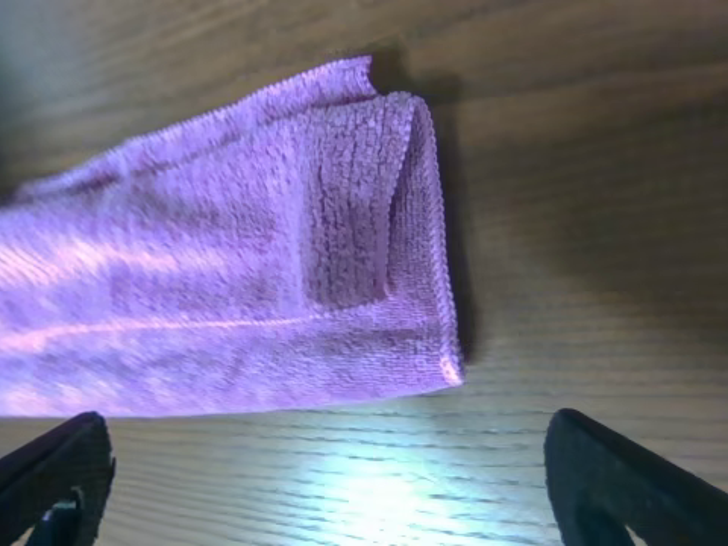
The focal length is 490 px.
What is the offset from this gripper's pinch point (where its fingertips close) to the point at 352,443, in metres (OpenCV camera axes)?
(0.004, 0.027, 0.082)

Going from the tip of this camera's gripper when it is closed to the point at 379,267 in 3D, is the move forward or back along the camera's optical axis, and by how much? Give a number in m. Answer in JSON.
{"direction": "forward", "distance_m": 0.062}

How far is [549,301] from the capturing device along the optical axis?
15.4cm

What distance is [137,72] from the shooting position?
0.221 meters

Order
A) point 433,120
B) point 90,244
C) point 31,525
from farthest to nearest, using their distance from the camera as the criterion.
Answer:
point 90,244, point 433,120, point 31,525

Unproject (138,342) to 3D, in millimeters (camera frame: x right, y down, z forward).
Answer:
(-95, 29, 200)

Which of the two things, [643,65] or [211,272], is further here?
[211,272]

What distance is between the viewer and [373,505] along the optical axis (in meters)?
0.173

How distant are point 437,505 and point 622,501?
0.101 m

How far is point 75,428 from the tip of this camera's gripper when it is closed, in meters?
0.044

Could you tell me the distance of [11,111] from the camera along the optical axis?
0.255 m

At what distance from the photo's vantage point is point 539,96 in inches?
6.19

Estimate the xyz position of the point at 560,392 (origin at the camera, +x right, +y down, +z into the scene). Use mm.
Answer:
(58, 36, 153)

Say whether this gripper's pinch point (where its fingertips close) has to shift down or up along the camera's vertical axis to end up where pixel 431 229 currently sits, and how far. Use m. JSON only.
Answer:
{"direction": "up", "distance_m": 0.048}

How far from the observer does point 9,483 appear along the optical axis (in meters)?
0.064

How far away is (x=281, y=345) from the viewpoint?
0.176 m

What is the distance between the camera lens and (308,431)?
0.183 meters

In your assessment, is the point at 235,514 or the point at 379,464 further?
the point at 235,514

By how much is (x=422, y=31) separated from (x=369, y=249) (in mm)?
80

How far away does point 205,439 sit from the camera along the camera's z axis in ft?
0.657

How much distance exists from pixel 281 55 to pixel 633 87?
123 millimetres

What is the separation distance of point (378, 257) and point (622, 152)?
7.7 centimetres

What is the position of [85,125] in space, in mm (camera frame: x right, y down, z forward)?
(-139, -74, 232)

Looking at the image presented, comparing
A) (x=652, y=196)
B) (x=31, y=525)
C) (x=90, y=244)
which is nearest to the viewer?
(x=31, y=525)

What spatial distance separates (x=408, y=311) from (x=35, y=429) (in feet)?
0.699

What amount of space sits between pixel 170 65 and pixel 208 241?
0.311 ft

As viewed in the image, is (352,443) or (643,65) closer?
(643,65)
